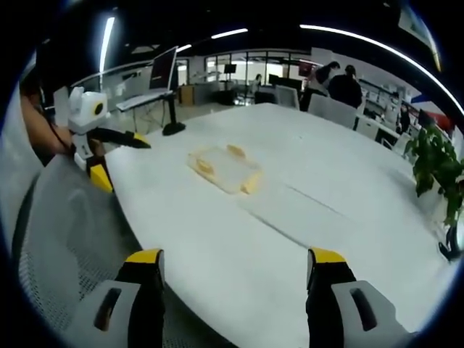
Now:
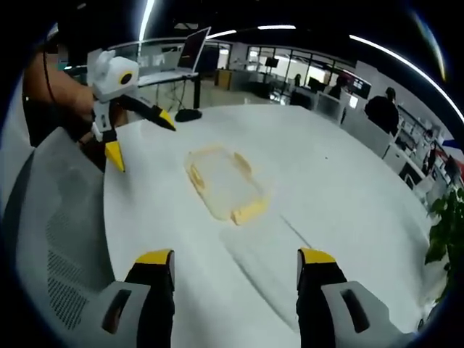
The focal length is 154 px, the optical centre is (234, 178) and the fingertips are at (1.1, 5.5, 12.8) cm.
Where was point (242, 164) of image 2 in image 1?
[236, 153]
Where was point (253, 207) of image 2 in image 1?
[256, 178]
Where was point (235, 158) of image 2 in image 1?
[229, 149]
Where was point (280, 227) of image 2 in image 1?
[282, 189]
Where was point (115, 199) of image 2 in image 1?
[134, 202]
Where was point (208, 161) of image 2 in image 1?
[207, 157]
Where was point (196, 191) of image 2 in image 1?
[204, 179]
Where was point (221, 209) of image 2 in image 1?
[231, 185]
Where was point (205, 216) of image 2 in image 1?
[218, 194]
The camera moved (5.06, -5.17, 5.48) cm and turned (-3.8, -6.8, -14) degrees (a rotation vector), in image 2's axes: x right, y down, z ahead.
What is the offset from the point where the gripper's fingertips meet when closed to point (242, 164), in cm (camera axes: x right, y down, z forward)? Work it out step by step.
Match in image 1: (236, 153)
Lens distortion: small
Corrected for the turn = (236, 153) rotated by (3.8, 6.8, 14) degrees = (262, 146)
Parallax in x = 262 - 242 = 20 px
Pixels from centre = 262 - 234 = 28 px
Depth = (focal length × move right - pixels from centre × move ahead) / parallax = (154 × 5.06 - 28 × 5.48) / 20 = (779.24 - 153.44) / 20 = 625.8 / 20 = 31.3 cm
Right of the camera ≈ 1.7 cm
Down from the camera ≈ -2.7 cm
From the fingertips = (right, down, depth) - fingertips = (1.7, -2.7, 31.3) - (1.1, 5.5, 12.8) = (0.6, -8.2, 18.5) cm
Between the fingers? no
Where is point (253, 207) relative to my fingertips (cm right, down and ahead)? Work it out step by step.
Match in image 1: (256, 178)
Lens distortion: small
Corrected for the turn = (256, 178) rotated by (3.8, 6.8, 14) degrees = (276, 175)
Parallax in y = 175 - 207 = -32 px
Pixels from centre = 175 - 178 = -3 px
Depth = (focal length × move down - pixels from centre × move ahead) / parallax = (154 × (-5.17) - (-3) × 5.48) / (-32) = (-796.18 - (-16.44)) / (-32) = -779.74 / (-32) = 24.4 cm
Right of the camera ≈ 3.1 cm
Down from the camera ≈ 4.8 cm
From the fingertips = (right, down, depth) - fingertips = (3.1, 4.8, 24.4) - (1.1, 5.5, 12.8) = (2.0, -0.7, 11.6) cm
Between the fingers? no
